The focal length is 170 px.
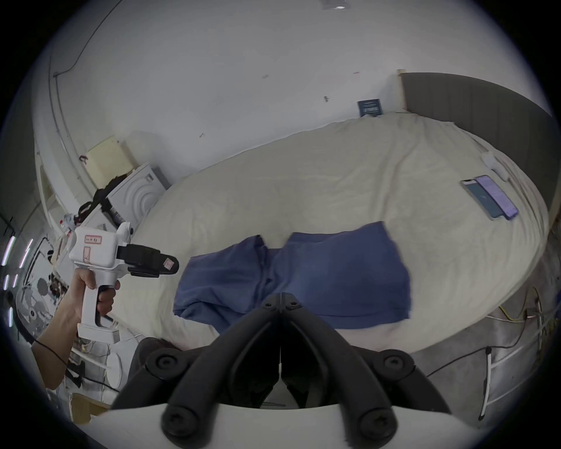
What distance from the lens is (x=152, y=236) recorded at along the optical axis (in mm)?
639

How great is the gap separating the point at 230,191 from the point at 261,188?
0.152 m

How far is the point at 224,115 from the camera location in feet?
3.355

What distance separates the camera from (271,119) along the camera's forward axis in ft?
3.398

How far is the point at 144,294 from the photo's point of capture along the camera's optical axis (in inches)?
14.67

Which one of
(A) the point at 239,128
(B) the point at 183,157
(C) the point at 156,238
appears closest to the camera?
(C) the point at 156,238

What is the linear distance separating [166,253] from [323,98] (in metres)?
1.255

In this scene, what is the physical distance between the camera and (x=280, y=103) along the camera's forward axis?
3.126 feet

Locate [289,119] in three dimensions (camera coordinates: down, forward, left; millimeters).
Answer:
(-747, 1031, -61)

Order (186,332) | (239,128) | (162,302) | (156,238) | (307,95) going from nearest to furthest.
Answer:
(186,332) → (162,302) → (156,238) → (307,95) → (239,128)

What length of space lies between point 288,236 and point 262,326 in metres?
0.279

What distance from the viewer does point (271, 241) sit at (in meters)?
0.355

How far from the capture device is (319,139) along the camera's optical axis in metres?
0.730

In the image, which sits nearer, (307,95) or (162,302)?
(162,302)

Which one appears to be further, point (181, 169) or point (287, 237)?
point (181, 169)

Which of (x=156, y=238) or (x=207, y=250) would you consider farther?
(x=156, y=238)

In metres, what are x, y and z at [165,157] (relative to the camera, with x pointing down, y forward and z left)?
(-0.642, 1.250, 1.091)

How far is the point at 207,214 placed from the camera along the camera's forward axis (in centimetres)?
55.2

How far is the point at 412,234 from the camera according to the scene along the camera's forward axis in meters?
0.238

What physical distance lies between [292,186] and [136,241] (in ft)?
2.937

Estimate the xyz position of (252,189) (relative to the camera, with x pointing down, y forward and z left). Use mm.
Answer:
(-120, 554, 94)

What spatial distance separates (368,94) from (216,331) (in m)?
1.456

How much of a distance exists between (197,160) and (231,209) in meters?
1.091
